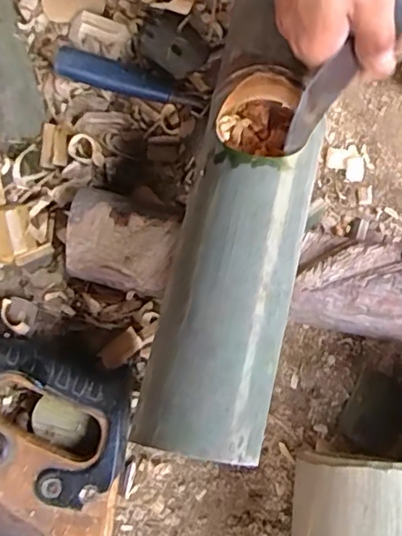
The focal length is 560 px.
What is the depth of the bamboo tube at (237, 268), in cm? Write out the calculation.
Endpoints: (285, 80), (190, 458)
Real size ≈ 24.6 cm
Size in pixels = √((285 - 190)² + (458 - 80)²) = 390 px
Distance from the camera = focal length × real size / size in pixels = 560 × 24.6 / 390 = 35.3 cm
